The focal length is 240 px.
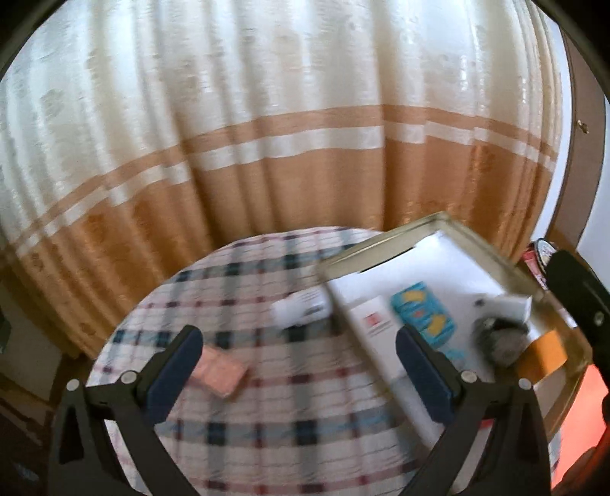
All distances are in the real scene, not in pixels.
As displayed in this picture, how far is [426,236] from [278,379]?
25.9cm

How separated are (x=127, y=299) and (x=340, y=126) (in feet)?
2.12

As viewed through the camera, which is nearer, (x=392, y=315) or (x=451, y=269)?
(x=392, y=315)

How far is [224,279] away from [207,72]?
310mm

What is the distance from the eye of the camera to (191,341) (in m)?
0.09

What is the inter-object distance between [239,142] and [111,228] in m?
0.40

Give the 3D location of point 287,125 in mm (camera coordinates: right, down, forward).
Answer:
(-16, -194, 294)

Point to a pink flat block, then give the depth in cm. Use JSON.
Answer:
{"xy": [221, 376], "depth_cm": 19.3}

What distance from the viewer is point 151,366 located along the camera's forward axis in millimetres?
67

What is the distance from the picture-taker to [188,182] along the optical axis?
0.35m

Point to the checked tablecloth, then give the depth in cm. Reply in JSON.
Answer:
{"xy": [267, 420], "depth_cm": 17.2}

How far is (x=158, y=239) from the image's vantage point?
0.43 metres

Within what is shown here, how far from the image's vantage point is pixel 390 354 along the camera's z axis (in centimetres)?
17.1

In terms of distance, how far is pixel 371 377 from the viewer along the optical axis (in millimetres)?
187

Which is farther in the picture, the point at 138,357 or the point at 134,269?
the point at 134,269

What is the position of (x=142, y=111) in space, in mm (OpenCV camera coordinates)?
(-302, -290, 306)

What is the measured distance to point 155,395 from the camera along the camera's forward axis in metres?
0.06

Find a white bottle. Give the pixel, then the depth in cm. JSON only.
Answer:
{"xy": [301, 311], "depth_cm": 22.7}

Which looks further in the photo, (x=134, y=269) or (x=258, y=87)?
(x=134, y=269)

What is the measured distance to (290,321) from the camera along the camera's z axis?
229 mm
